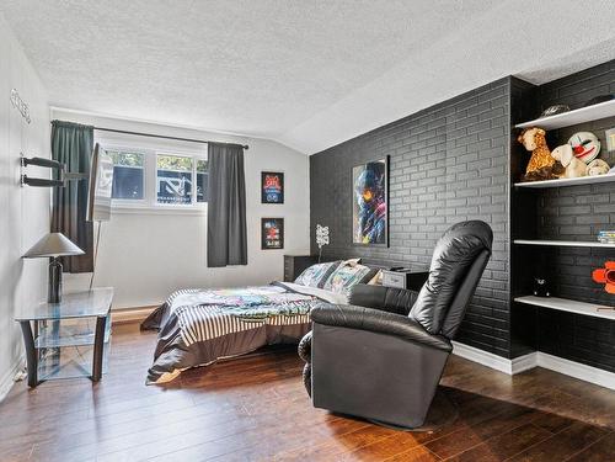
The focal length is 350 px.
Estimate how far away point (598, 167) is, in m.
2.414
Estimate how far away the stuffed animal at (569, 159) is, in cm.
256.6
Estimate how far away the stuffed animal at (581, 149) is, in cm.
258.4
